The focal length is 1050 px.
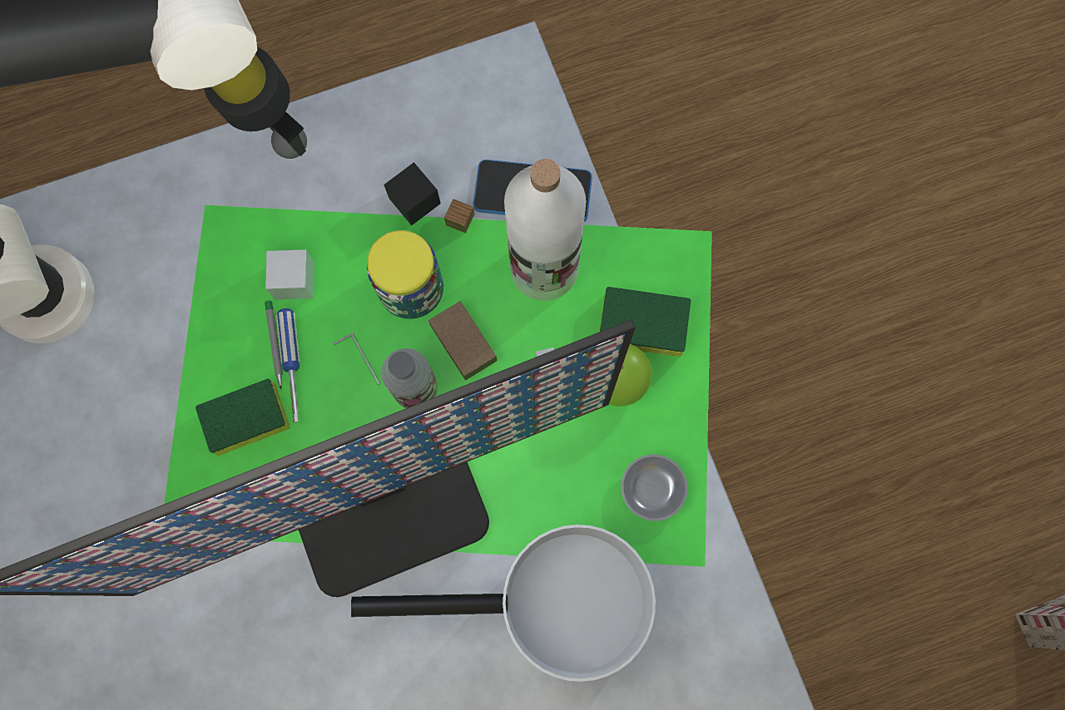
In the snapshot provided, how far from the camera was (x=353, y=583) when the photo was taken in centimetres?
125.5

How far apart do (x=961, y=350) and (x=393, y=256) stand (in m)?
1.414

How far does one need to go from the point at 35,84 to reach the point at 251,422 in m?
1.470

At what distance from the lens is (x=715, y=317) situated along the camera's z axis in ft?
7.206

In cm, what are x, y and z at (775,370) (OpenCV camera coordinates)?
(50.2, 3.2, 217.0)

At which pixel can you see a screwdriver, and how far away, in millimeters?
[289, 353], 1308 millimeters

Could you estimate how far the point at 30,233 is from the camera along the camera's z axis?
1.370m

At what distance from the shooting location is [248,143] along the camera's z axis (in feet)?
4.581

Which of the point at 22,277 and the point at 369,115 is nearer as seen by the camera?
the point at 22,277

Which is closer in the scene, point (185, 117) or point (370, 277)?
point (370, 277)

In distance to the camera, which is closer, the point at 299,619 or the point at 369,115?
the point at 299,619

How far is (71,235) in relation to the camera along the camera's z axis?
4.491ft

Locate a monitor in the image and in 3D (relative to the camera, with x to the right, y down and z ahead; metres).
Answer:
[344,485], at (-0.184, 0.127, 1.022)

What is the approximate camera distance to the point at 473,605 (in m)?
1.159

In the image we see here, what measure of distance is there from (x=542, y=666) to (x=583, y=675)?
0.050 metres

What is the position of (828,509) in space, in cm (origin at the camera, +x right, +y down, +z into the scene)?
(59.4, 31.0, 210.4)

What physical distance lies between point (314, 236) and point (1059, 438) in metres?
1.592

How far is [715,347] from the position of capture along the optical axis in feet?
7.157

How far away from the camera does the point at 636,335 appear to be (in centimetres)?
129.9
